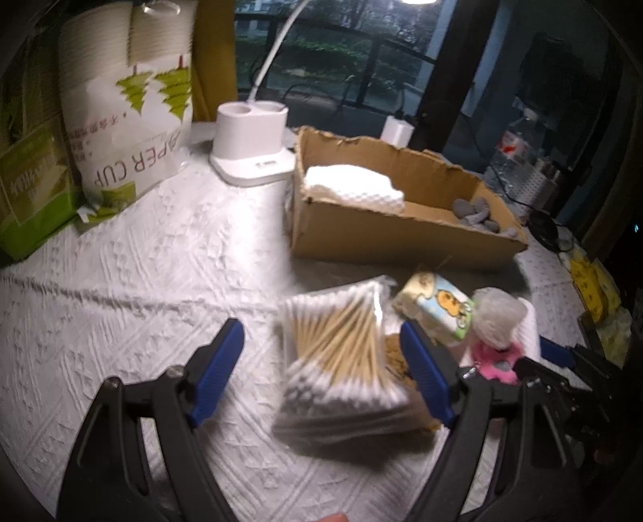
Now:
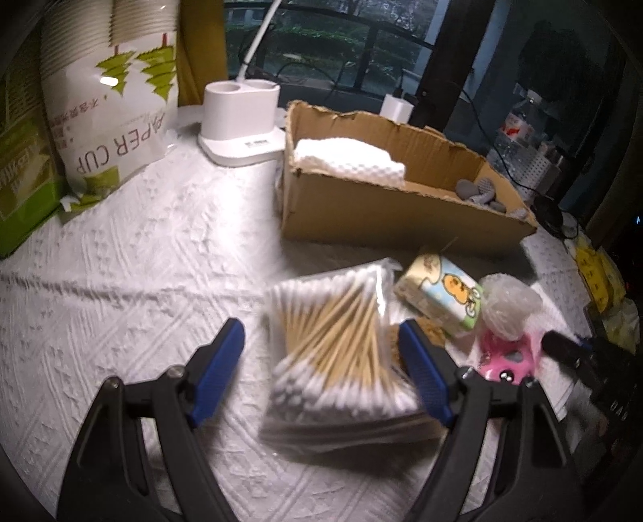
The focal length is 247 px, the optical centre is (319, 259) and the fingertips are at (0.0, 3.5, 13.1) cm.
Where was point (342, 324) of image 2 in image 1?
[346, 331]
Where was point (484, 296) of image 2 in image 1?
[474, 309]
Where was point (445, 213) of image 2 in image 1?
[439, 235]
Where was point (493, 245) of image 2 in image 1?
[486, 261]
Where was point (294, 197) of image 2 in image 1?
[304, 221]
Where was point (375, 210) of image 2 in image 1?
[376, 233]
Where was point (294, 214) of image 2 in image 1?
[303, 235]
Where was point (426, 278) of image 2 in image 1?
[421, 294]
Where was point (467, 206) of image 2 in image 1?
[460, 229]
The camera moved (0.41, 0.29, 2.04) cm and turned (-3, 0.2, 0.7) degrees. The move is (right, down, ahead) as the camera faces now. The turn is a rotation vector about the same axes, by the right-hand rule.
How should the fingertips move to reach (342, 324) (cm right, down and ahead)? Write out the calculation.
In image 1: (346, 331)
Lens distortion: small
Without the rotation = (346, 331) rotated by (3, -0.2, -0.7) degrees = (346, 317)
Parallax in y = 317 - 324 = -7 px, too small to triangulate
Estimated depth ~ 10.4 cm
Right of the camera = (x - centre x) * depth / focal length = (342 - 319) * 10.4 / 247 = 1.0 cm
Down from the camera = (y - centre y) * depth / focal length = (324 - 259) * 10.4 / 247 = 2.7 cm
From the fingertips = (right, down, depth) - fingertips = (1.0, 2.7, 10.4) - (0.0, 3.5, 13.1) = (1.0, -0.8, -2.7) cm
Between the fingers? maybe
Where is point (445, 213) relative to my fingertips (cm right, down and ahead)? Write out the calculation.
In image 1: (439, 235)
Lens distortion: too large to triangulate
Estimated depth ~ 15.9 cm
Right of the camera ~ 9.1 cm
Down from the camera ~ -3.3 cm
From the fingertips = (right, down, depth) - fingertips = (9.1, -3.3, 15.9) - (0.0, 3.5, 13.1) = (9.1, -6.8, 2.8) cm
Between the fingers? no
